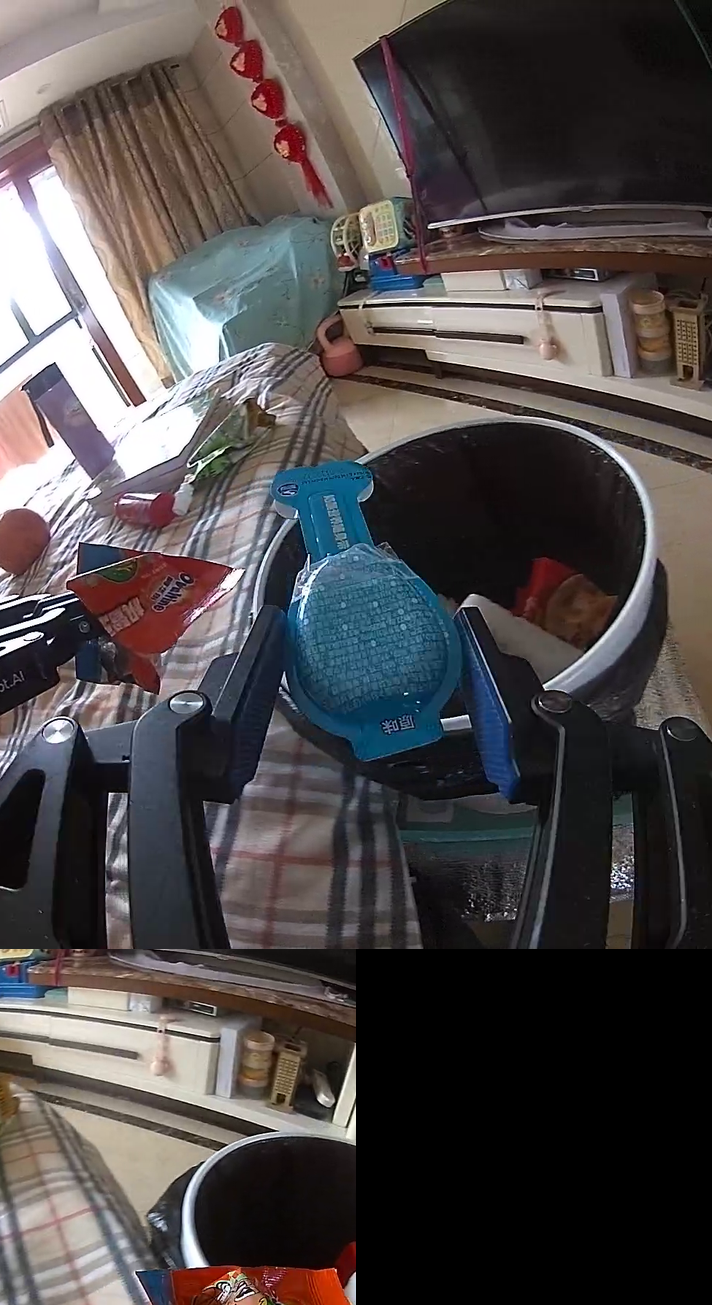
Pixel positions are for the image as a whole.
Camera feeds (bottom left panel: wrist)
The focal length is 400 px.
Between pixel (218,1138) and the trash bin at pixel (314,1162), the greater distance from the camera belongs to pixel (218,1138).
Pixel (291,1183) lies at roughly 31.2 cm from the camera.
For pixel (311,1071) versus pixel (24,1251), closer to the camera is pixel (24,1251).
